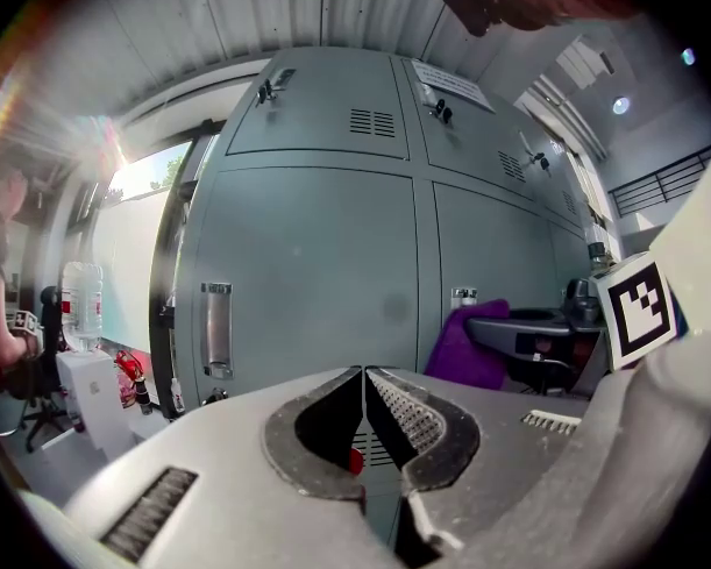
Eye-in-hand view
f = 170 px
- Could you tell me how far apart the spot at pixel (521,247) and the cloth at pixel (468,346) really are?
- around 8.2in
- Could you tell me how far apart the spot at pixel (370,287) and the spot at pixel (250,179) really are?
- around 7.8in
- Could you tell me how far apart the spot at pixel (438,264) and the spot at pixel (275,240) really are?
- around 7.4in
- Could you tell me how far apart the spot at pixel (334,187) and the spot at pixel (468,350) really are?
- around 9.2in
